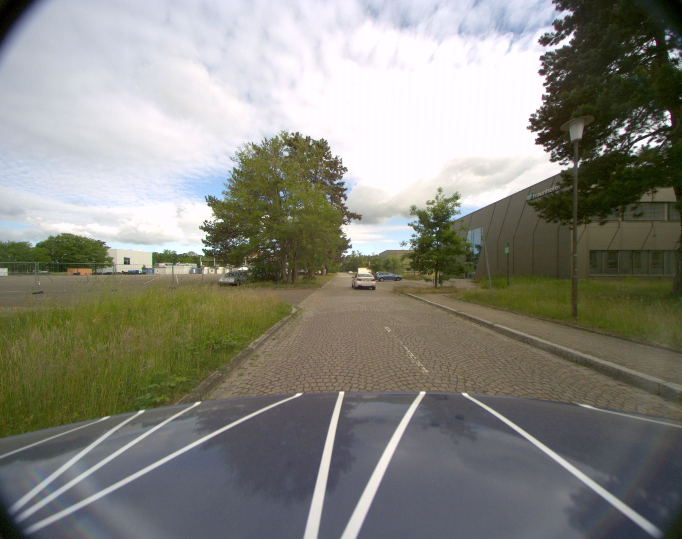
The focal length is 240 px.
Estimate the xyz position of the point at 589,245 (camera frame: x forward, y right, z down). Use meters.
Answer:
(20.01, 20.68, -2.22)

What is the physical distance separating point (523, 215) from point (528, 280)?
422 inches

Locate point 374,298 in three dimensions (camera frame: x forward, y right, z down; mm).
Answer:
(14405, 1941, 1575)

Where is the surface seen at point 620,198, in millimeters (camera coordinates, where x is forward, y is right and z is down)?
(8031, 9319, -2481)

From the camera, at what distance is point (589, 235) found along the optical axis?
20.0m

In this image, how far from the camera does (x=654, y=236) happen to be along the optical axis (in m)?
20.0

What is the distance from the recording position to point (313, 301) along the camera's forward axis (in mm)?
13768

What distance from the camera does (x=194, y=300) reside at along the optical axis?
7706 mm

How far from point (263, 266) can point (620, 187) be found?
22.1 metres

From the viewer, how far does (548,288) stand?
1708 cm

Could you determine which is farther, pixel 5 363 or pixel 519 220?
pixel 519 220

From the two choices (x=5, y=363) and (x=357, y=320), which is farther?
(x=357, y=320)

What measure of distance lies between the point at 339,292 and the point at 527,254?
68.4 feet

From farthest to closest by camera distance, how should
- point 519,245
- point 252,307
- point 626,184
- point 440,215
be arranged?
point 519,245 > point 440,215 > point 626,184 > point 252,307

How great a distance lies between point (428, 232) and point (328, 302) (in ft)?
36.3

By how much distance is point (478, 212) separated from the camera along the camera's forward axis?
3382 cm

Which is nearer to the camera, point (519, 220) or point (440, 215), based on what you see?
point (440, 215)

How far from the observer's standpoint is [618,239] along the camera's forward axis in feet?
65.4

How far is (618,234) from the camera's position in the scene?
20127mm

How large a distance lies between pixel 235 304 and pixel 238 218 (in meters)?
18.0

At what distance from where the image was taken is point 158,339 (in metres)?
3.64

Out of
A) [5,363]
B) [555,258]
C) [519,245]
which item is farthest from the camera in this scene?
[519,245]

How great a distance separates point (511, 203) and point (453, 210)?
1570cm
